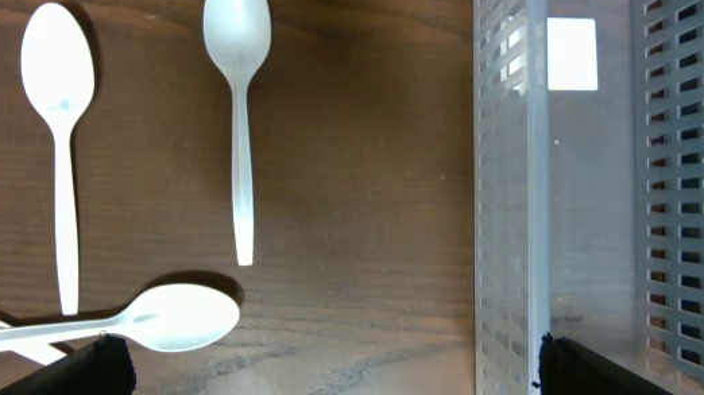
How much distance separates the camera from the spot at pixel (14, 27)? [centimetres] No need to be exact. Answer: Approx. 24 cm
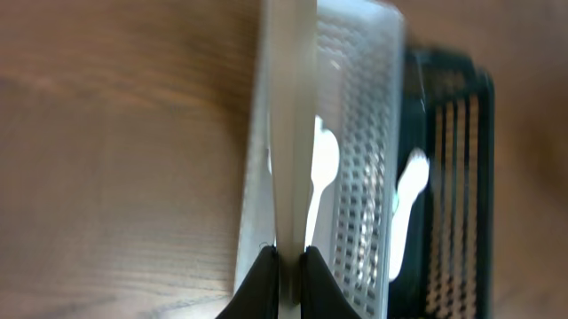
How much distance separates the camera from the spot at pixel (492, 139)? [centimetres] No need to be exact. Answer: Approx. 29 cm
